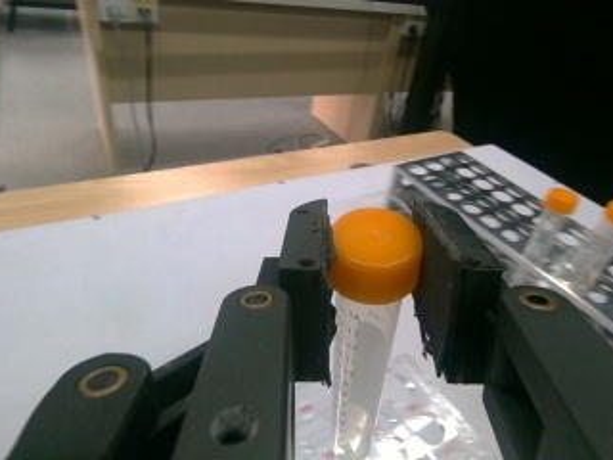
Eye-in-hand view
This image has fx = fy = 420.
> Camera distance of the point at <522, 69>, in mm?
~1264mm
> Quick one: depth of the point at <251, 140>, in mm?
~2119mm
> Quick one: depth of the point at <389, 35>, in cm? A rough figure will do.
~174cm
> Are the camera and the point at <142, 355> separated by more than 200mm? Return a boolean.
true
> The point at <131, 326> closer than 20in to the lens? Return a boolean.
true
